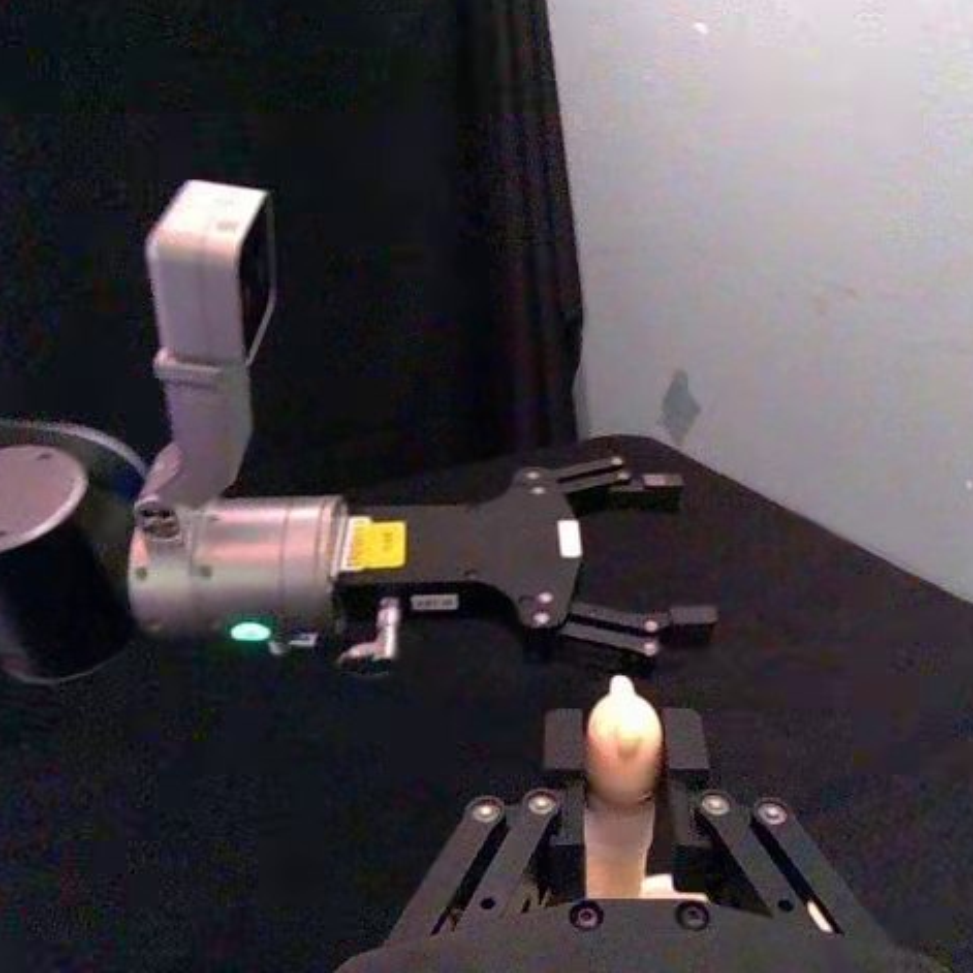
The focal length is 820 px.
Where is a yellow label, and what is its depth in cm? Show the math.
Position in the image: (374, 544)
Opposite edges: (346, 544), (405, 544)
Apparent size = 405 - 346 = 59 px
Actual size ~ 2.4 cm
Distance from the camera = focal length * actual size / apparent size = 820 * 2.4 / 59 = 33.4 cm
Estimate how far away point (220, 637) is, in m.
0.316
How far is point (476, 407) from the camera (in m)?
1.009
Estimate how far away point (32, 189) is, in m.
0.743
